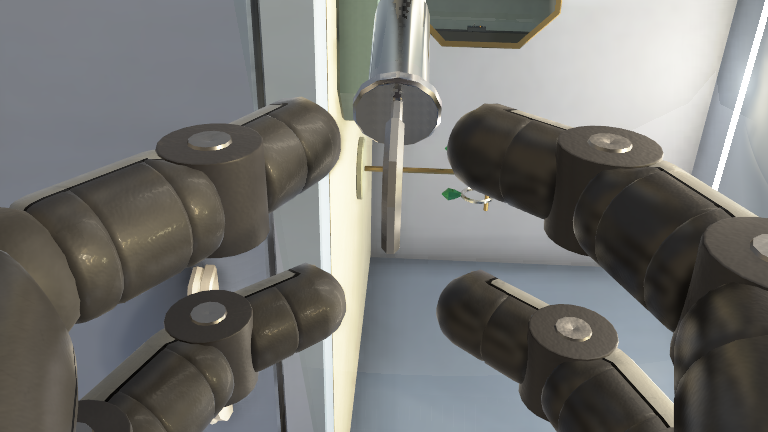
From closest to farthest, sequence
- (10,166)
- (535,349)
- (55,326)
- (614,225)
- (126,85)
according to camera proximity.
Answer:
(55,326)
(614,225)
(535,349)
(126,85)
(10,166)

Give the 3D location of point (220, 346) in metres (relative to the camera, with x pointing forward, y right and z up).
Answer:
(0.121, -0.029, -0.023)

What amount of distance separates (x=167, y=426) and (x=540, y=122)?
7.8 cm

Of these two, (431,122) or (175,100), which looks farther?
(175,100)

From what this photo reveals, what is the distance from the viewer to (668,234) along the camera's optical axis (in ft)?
0.286

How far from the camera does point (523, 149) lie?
11.1cm

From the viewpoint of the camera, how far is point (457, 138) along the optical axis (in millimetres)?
119

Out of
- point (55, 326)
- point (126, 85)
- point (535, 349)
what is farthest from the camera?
point (126, 85)

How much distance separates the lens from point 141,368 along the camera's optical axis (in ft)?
0.369

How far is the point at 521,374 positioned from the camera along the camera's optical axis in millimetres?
127

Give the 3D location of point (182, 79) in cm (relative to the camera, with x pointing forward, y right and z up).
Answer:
(27.1, -8.0, 5.4)

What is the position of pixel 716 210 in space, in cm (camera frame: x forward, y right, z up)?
(8.6, 4.2, 0.1)

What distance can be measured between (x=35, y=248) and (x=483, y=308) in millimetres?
81

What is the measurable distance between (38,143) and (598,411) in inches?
10.30

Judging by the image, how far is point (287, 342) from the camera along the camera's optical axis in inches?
5.17

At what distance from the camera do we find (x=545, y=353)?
0.395ft

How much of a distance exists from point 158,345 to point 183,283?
0.209 m

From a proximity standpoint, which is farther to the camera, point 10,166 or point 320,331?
point 10,166

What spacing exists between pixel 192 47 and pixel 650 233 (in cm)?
21.8

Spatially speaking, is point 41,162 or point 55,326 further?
point 41,162

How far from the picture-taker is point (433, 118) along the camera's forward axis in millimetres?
128

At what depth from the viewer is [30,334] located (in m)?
0.066

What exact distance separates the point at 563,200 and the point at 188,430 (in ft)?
0.233
